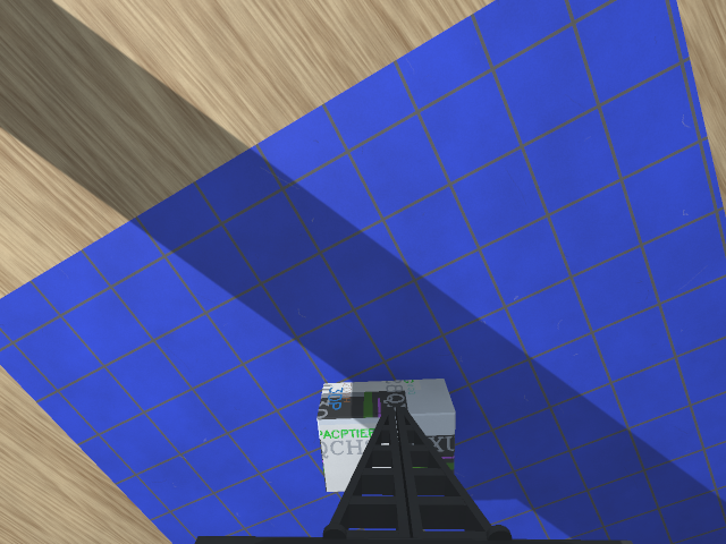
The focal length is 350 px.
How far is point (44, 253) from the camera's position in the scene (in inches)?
7.88

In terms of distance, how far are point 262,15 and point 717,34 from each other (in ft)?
0.70

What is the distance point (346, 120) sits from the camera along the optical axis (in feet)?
0.58

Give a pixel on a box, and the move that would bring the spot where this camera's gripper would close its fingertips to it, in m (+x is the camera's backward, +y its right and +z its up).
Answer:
[362, 411], offset (-0.065, -0.012, -0.026)

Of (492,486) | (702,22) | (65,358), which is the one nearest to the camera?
(702,22)

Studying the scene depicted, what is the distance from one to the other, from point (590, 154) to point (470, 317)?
106 mm

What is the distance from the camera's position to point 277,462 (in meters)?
0.24

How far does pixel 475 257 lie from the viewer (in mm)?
197

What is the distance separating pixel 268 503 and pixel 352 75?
0.29 metres

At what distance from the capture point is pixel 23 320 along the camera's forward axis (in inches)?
8.39

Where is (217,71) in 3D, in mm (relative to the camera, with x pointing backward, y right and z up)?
(-170, -71, 98)

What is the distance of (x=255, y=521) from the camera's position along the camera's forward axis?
0.26 meters

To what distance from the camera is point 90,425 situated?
9.31 inches

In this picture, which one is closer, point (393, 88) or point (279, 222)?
point (393, 88)

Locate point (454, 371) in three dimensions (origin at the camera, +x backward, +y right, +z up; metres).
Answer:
(-0.219, 0.057, -0.062)

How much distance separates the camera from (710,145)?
17.7 centimetres

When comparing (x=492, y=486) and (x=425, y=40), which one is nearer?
(x=425, y=40)

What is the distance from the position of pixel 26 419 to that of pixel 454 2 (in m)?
0.36
